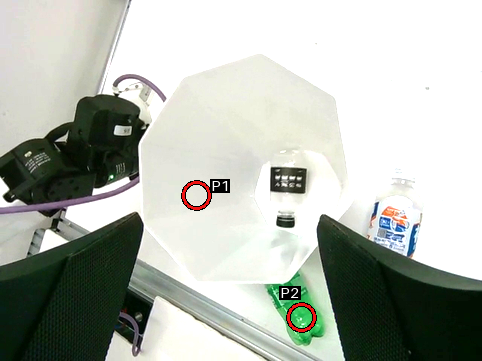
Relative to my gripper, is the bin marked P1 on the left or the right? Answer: Left
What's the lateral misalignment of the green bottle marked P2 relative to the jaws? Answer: Right 4.0 inches
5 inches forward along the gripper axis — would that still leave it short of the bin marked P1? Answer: Yes
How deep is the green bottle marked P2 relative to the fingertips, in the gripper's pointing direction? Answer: About 2.0 inches
